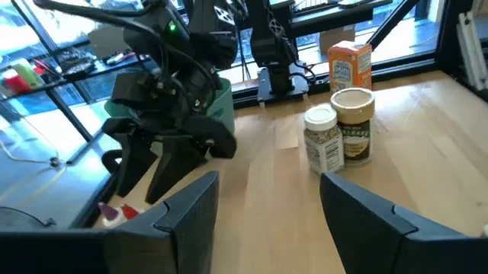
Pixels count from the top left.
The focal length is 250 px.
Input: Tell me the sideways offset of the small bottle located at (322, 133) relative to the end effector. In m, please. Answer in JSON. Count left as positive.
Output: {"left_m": -0.095}
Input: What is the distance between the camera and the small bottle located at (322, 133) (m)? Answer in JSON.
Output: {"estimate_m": 0.342}
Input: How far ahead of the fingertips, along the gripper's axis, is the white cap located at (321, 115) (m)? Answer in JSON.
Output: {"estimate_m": 0.239}
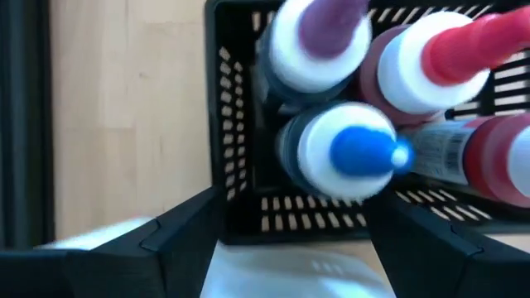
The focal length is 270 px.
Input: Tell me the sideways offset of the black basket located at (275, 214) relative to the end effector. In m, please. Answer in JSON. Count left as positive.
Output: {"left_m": 0.006}
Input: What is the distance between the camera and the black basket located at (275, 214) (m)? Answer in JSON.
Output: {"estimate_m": 0.140}
